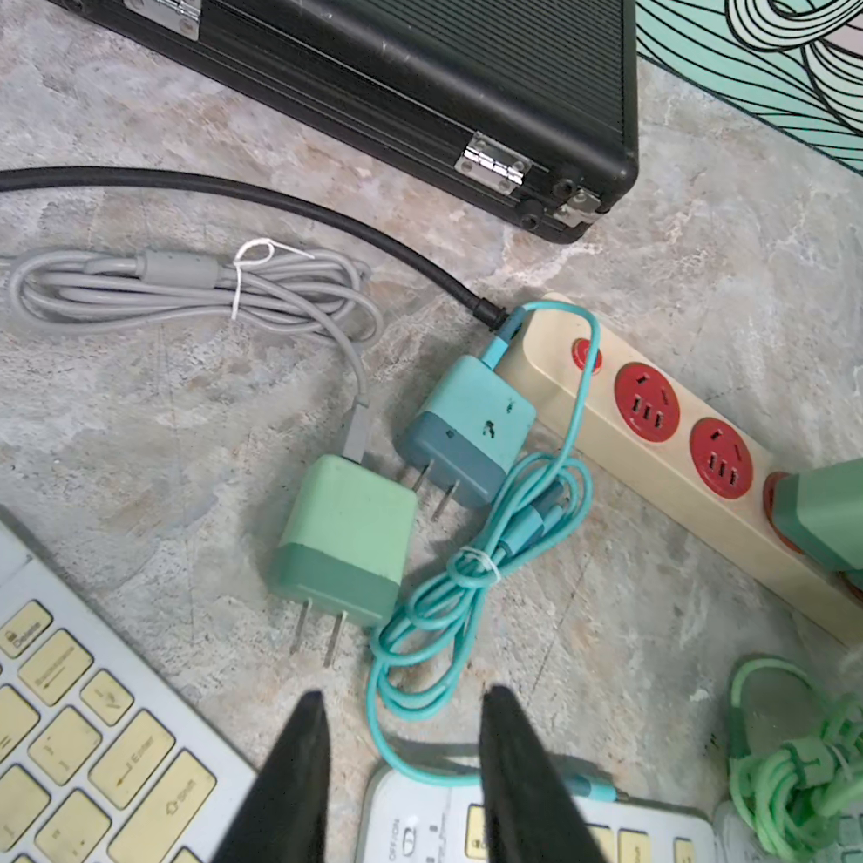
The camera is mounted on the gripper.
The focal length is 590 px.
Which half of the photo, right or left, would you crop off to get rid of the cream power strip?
right
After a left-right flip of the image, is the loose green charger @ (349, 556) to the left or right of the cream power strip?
right
